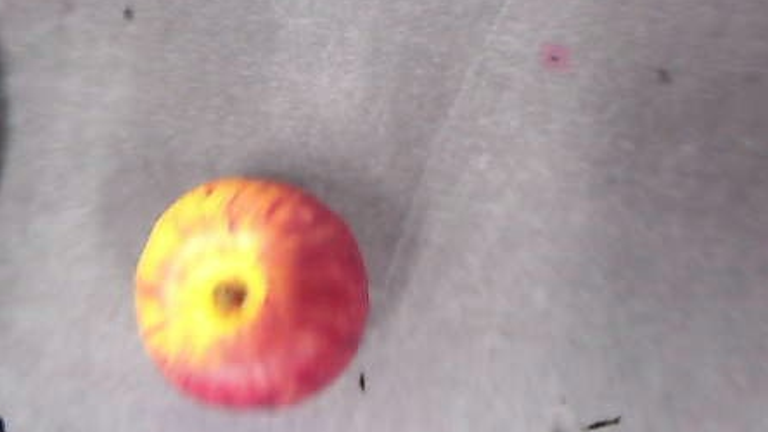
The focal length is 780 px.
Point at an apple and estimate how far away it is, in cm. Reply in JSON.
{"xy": [249, 298], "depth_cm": 22.2}
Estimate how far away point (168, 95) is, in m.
0.297
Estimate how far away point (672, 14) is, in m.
0.278
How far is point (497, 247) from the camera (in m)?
0.275
